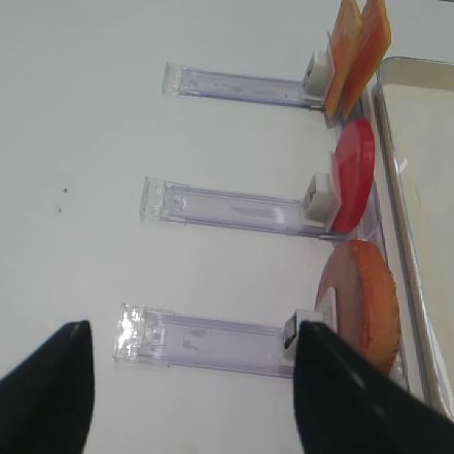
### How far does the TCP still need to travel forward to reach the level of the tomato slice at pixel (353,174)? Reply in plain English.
The tomato slice at pixel (353,174) lies ahead of the gripper tips, along the gripper axis, by 22.8 cm.

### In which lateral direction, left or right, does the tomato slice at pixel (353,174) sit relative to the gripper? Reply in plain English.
Horizontally, the tomato slice at pixel (353,174) is offset from the gripper to the right.

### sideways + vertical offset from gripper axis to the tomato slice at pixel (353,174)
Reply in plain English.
Aligning the claw with the tomato slice at pixel (353,174) in gripper coordinates takes 11.1 cm to the right and 2.3 cm down.

